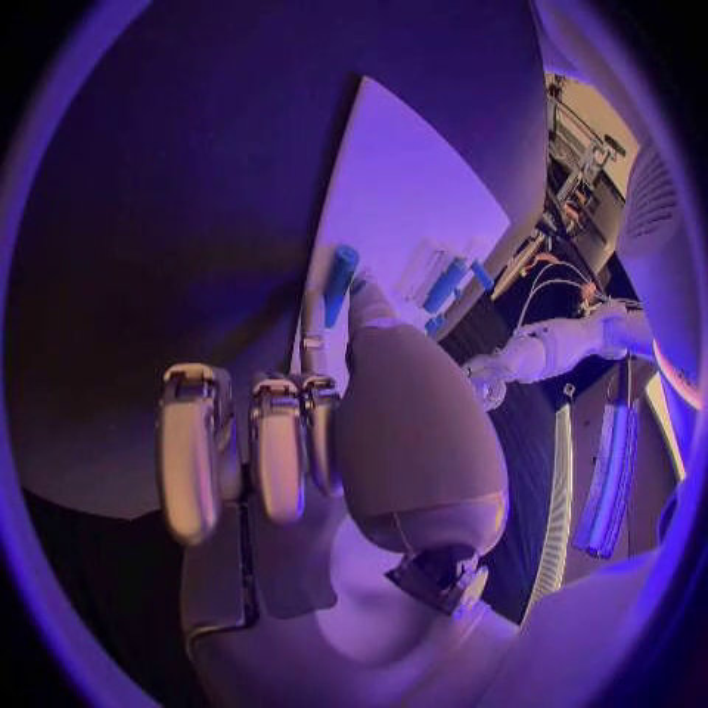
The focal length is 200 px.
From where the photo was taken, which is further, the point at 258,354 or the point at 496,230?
the point at 496,230

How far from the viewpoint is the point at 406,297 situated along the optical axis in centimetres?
21.9

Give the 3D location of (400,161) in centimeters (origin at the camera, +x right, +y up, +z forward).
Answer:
(3.0, 8.9, 9.2)

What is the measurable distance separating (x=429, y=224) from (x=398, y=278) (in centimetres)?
5.1

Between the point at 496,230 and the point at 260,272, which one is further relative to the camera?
the point at 496,230

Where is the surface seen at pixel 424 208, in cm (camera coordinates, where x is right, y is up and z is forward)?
(5.8, 9.0, 13.1)

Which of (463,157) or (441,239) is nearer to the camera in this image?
(463,157)

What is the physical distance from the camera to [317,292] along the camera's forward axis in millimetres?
133

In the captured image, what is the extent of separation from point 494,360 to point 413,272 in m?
0.362

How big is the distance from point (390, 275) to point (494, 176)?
154 mm

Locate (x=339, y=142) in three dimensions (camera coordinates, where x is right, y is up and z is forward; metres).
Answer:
(-0.004, 0.082, 0.075)

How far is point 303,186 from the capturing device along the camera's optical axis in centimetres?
8.3

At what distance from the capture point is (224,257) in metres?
0.083

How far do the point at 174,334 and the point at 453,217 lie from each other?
0.773ft

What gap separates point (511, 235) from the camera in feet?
1.134

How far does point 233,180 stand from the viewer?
6.1 cm

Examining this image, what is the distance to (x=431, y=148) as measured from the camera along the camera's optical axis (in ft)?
0.304

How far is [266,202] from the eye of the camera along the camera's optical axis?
3.06 inches

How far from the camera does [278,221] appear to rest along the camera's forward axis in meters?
0.089

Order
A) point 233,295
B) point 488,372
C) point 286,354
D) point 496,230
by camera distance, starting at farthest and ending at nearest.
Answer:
point 488,372 → point 496,230 → point 286,354 → point 233,295

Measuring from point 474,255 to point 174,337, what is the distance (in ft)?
1.185

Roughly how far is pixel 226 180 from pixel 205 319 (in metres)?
0.066

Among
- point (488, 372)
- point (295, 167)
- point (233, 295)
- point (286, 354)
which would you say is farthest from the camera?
point (488, 372)
